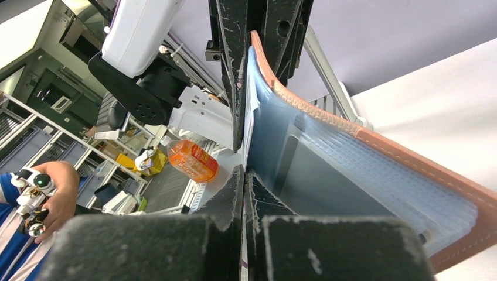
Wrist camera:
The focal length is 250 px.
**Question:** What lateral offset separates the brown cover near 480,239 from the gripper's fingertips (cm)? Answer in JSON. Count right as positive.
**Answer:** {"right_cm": 8}

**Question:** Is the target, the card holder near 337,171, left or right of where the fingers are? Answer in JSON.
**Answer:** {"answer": "right"}

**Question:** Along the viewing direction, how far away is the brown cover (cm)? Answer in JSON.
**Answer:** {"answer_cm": 8}

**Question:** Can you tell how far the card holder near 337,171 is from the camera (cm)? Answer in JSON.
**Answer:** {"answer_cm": 11}

